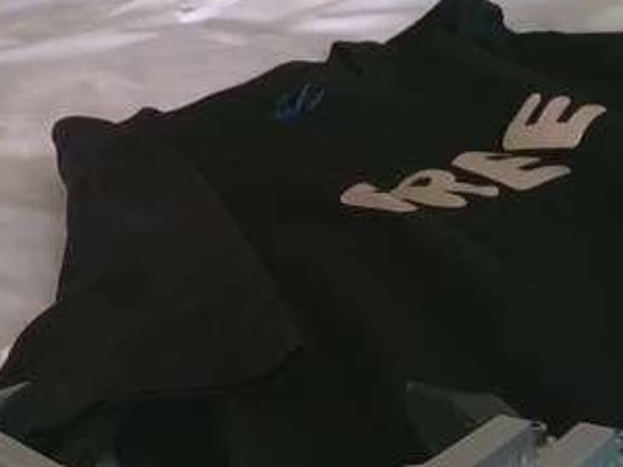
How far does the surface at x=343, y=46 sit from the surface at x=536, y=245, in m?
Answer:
0.310 m
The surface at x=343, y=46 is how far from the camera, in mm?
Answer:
613 mm
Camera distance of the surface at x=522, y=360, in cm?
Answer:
27.6 cm
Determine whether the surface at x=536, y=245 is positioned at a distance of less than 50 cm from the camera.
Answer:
yes
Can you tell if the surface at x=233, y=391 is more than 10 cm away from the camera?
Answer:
yes
